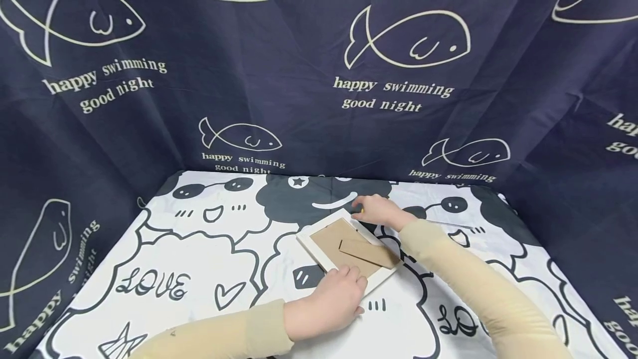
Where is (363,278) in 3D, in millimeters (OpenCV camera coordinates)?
(91, 198, 422)

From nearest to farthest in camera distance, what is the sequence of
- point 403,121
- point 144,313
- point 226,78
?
point 144,313
point 226,78
point 403,121

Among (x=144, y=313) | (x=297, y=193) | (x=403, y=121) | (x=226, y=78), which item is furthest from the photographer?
(x=297, y=193)

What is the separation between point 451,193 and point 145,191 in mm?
877

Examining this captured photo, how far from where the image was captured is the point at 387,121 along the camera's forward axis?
1.901ft

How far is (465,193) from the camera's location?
27.53 inches

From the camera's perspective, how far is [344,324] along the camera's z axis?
352 mm

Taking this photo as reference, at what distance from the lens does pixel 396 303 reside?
0.46 m

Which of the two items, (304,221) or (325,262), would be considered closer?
(325,262)

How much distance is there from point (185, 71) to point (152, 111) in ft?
0.55

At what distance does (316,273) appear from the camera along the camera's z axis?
1.634 feet

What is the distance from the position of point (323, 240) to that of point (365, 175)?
0.29 metres

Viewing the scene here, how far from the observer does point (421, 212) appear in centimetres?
64.4

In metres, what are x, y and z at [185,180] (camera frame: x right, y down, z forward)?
(-0.377, 0.006, 0.689)

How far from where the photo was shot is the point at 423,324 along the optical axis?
433mm

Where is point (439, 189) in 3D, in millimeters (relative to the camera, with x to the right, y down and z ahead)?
(382, 34, 710)

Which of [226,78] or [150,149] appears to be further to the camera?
[150,149]

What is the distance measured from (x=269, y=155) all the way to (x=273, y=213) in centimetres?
19.5

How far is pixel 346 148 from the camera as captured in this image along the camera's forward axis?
0.65 metres

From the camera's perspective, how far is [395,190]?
69.5 cm

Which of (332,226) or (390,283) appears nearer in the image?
(390,283)

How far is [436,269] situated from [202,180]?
0.63m

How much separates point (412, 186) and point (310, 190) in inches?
12.14
